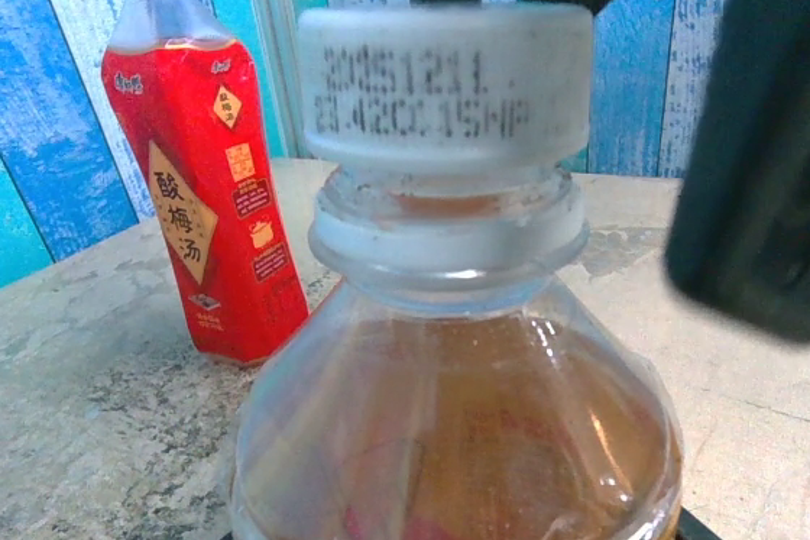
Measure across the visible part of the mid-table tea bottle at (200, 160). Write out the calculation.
Physical size ≈ 6.2 cm
Endpoints: (146, 180), (264, 139)
Apparent size = √((264 - 146)² + (180 - 139)²) = 125 px
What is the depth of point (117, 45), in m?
0.25
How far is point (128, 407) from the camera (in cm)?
31.0
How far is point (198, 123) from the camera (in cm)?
26.6
